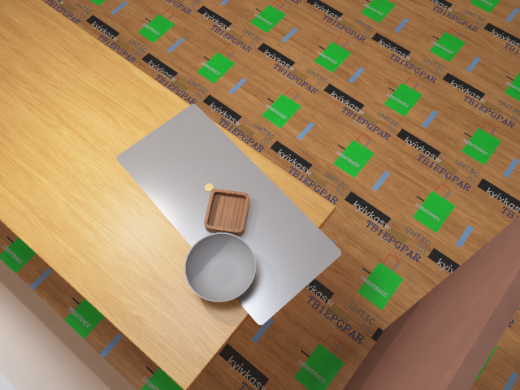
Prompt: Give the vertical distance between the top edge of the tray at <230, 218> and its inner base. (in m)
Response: ~0.020 metres

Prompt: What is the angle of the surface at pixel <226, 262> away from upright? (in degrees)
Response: ~89 deg

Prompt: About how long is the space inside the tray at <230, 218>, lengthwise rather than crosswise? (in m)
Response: ~0.093 metres

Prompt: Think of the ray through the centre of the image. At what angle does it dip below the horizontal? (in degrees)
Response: ~65 deg

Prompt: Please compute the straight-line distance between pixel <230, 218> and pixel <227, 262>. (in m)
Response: ~0.115 metres

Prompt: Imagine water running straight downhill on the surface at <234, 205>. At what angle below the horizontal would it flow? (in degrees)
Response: ~0 deg

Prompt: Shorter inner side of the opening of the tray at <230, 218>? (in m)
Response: ~0.084 metres

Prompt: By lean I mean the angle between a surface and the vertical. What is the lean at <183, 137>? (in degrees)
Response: ~90 deg

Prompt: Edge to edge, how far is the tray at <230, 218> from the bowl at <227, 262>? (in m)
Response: ~0.020 metres

